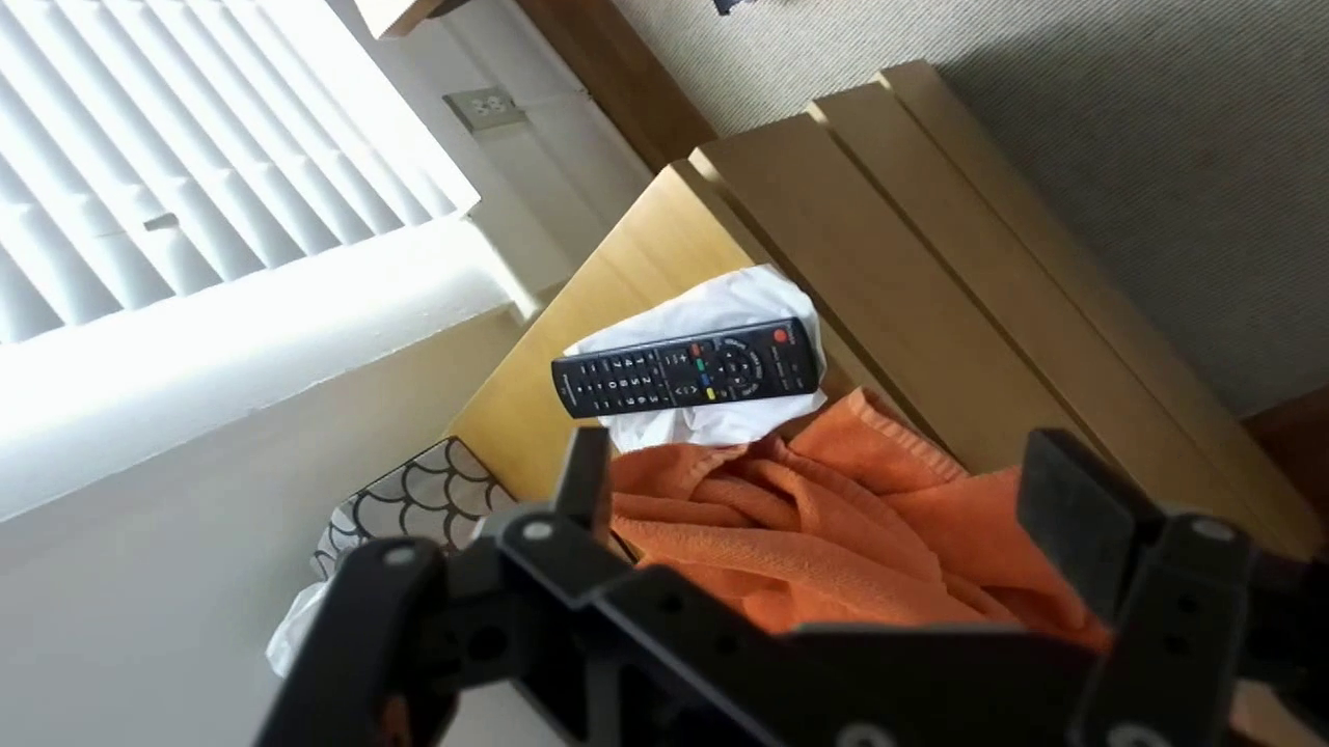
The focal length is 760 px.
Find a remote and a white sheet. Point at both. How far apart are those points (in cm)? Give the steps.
Remote: pixel (684, 367), depth ≈ 51.4 cm
White sheet: pixel (716, 307), depth ≈ 49.7 cm
Offset in the image plane ≈ 4.4 cm
Depth offset = 51.4 − 49.7 = 1.7 cm
Distance = √(offset in the image plane² + depth offset²) = √(4.4² + 1.7²) = 4.7 cm
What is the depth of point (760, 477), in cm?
50.1
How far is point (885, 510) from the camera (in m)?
0.47
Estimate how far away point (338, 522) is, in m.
0.62
